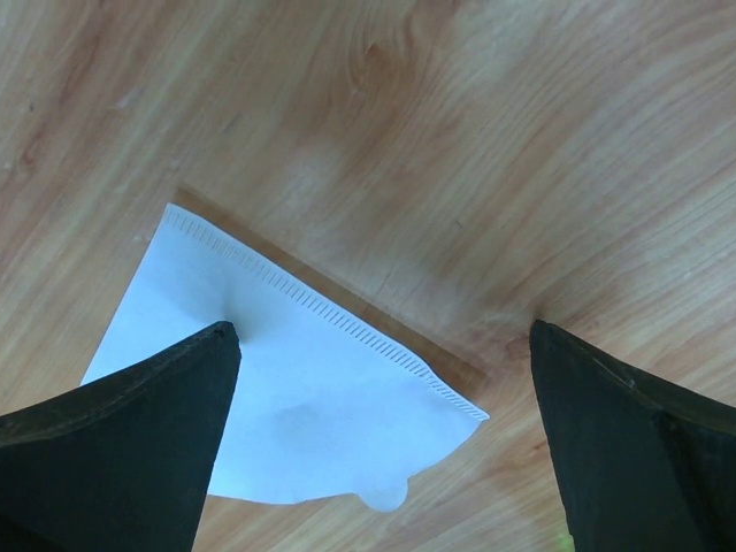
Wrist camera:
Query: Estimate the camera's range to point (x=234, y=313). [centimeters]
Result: Point (x=234, y=313) sits about 14.9cm away.
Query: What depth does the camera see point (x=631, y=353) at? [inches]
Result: Close to 6.0in.
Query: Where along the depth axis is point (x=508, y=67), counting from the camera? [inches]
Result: It's roughly 4.3in from the lens.
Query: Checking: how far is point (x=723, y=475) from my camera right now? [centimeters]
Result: 6.2cm from the camera.
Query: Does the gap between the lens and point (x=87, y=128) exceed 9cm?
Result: Yes
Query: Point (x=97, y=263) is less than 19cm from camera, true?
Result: Yes
